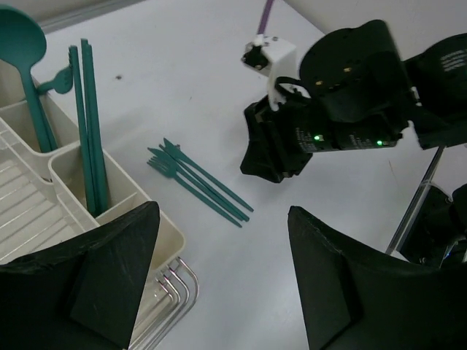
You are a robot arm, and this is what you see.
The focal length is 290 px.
How much space is there between your fingertips and the utensil located at (23, 45)? (in cm)
22 centimeters.
